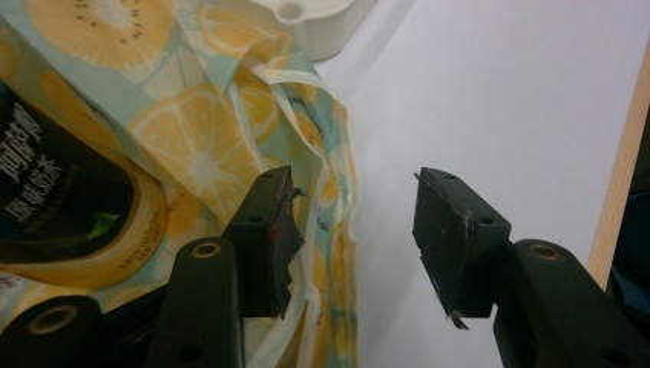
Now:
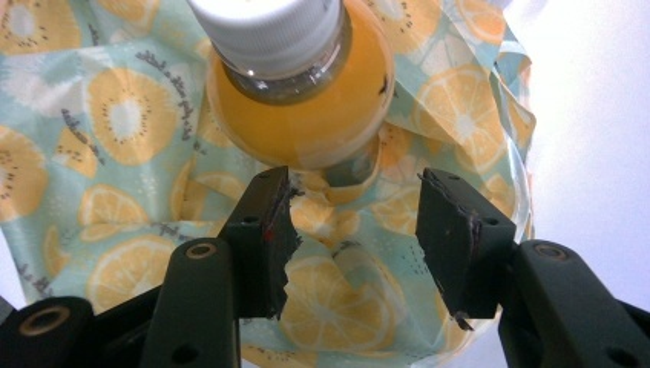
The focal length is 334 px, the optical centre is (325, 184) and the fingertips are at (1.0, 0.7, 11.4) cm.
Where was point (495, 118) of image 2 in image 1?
[245, 155]
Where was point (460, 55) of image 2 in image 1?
[193, 72]
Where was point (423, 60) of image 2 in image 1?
[149, 79]
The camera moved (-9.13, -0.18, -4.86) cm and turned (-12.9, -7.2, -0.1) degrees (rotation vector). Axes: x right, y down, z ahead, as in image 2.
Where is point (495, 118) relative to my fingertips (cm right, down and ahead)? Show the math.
In image 1: (245, 155)
Lens distortion: small
Corrected for the turn = (245, 155) rotated by (12.9, 7.2, 0.1) degrees = (286, 78)
Parallax in x = 286 - 495 = -209 px
Pixels from centre = 286 - 325 = -39 px
Depth = (focal length * move right - pixels from centre * move ahead) / parallax = (334 * (-9.13) - (-39) * (-4.86)) / (-209) = (-3049.42 - 189.54) / (-209) = -3238.96 / (-209) = 15.5 cm
Right of the camera = (x - centre x) * depth / focal length = (495 - 325) * 15.5 / 334 = 7.9 cm
Down from the camera = (y - centre y) * depth / focal length = (118 - 184) * 15.5 / 334 = -3.1 cm
Offset = (right, down, depth) - fingertips = (7.9, -3.1, 15.5) - (1.0, 0.7, 11.4) = (6.9, -3.8, 4.1) cm
Is that point where the fingertips would close? no
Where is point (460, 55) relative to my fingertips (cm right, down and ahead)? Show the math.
In image 1: (193, 72)
Lens distortion: small
Corrected for the turn = (193, 72) rotated by (12.9, 7.2, 0.1) degrees = (229, -13)
Parallax in x = 229 - 460 = -231 px
Pixels from centre = 229 - 325 = -96 px
Depth = (focal length * move right - pixels from centre * move ahead) / parallax = (334 * (-9.13) - (-96) * (-4.86)) / (-231) = (-3049.42 - 466.56) / (-231) = -3515.98 / (-231) = 15.2 cm
Right of the camera = (x - centre x) * depth / focal length = (460 - 325) * 15.2 / 334 = 6.1 cm
Down from the camera = (y - centre y) * depth / focal length = (55 - 184) * 15.2 / 334 = -5.9 cm
Offset = (right, down, depth) - fingertips = (6.1, -5.9, 15.2) - (1.0, 0.7, 11.4) = (5.1, -6.6, 3.8) cm
Is that point where the fingertips would close? no
